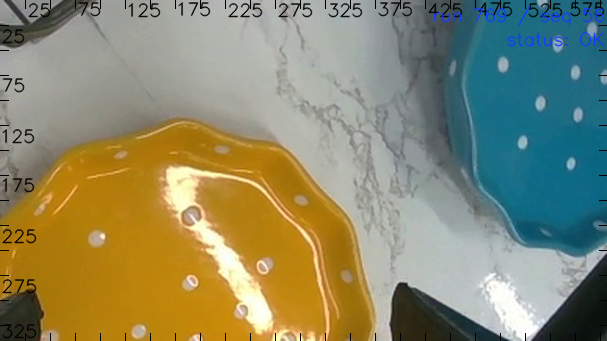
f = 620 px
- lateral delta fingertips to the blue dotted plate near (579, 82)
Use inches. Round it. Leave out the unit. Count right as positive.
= 8
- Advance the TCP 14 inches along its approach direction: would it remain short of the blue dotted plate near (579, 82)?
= no
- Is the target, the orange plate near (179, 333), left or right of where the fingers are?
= left
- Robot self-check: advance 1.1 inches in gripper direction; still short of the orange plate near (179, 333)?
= yes
